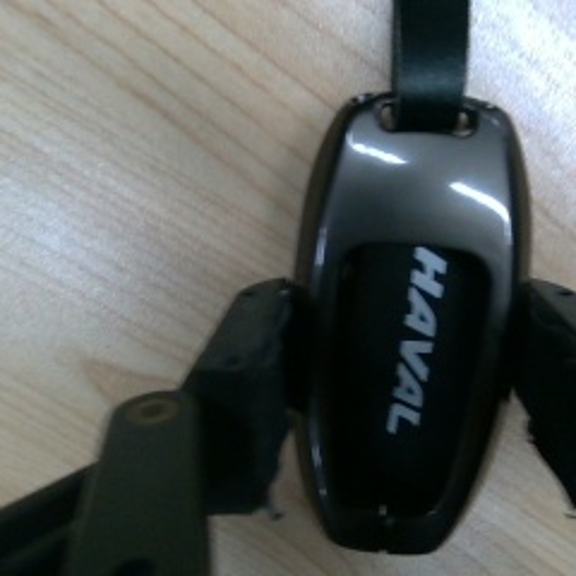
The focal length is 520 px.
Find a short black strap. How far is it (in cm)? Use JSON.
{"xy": [418, 25], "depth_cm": 6.9}
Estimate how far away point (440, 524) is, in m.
0.089
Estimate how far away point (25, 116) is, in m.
0.102
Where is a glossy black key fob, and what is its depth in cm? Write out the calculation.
Location: (411, 234)
Edge pixels: (303, 311), (503, 335)
Size in the image = √((503 − 303)² + (335 − 311)²) = 201 px
True size ≈ 3.1 cm
Depth = focal length × true size / size in the image = 520 × 3.1 / 201 = 8.0 cm
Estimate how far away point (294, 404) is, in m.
0.088
